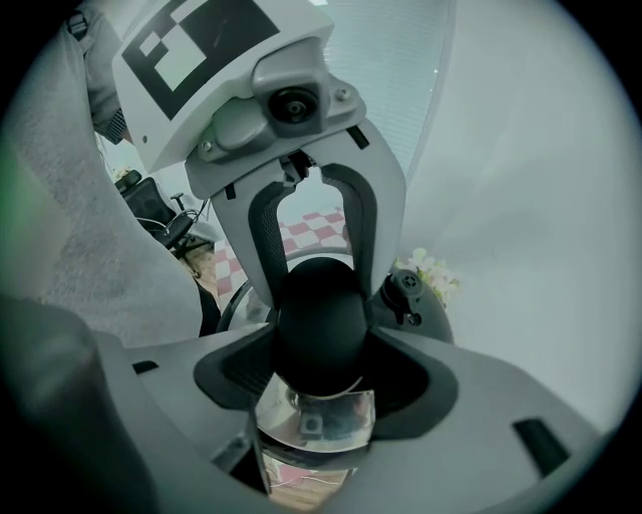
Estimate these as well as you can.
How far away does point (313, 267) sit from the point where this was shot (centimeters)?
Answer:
Around 12.9 cm.
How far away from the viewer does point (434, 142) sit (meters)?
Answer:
Around 0.395 m.
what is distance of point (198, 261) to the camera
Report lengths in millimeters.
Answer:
Around 1366 mm.
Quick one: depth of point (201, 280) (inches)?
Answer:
Around 48.8 in.
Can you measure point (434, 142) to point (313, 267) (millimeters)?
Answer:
Around 635 mm.
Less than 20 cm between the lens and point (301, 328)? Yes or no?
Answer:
Yes.
